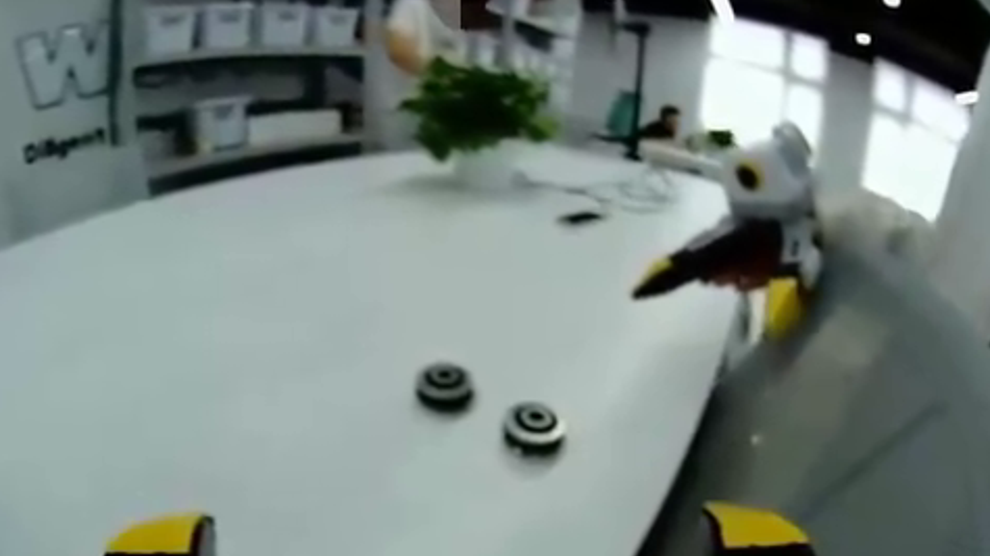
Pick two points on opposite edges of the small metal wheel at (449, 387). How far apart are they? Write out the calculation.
Physical size ≈ 3.9 cm
Endpoints: (417, 387), (472, 387)
Apparent size = 472 − 417 = 55 px
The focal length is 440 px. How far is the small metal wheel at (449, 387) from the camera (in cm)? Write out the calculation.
Depth = focal length × physical size / apparent size = 440 × 3.9 / 55 = 31.2 cm
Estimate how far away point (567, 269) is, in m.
0.582
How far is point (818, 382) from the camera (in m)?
0.235
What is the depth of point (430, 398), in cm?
31.3
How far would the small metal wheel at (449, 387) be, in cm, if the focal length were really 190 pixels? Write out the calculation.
Depth = focal length × physical size / apparent size = 190 × 3.9 / 55 = 13.5 cm
